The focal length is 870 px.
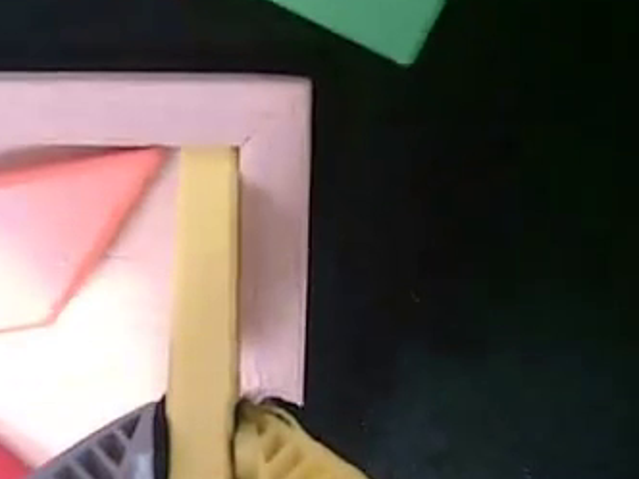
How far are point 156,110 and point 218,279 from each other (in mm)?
26

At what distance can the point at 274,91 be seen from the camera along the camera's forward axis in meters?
0.127

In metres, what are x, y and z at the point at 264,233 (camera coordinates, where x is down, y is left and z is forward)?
(-0.001, 0.008, 0.134)

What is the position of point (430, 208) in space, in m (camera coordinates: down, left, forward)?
(-0.005, -0.017, 0.136)

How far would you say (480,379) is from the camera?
0.146m

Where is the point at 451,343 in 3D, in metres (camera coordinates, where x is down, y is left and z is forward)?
(0.017, -0.021, 0.143)

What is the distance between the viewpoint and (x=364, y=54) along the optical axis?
0.129 m

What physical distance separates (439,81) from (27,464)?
0.314 ft

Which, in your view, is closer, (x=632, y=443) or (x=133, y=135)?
(x=133, y=135)

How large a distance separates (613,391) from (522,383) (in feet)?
0.047

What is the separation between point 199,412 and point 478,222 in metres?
0.051

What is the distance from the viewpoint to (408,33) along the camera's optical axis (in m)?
0.121

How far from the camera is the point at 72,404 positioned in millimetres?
146

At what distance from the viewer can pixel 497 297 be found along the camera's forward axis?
5.56 inches

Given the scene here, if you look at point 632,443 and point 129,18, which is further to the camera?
point 632,443

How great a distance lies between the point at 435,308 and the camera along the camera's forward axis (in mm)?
142

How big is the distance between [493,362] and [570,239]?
0.023 meters

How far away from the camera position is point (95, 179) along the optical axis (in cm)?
13.0

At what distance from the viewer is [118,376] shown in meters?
0.144

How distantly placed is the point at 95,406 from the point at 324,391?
1.55 inches
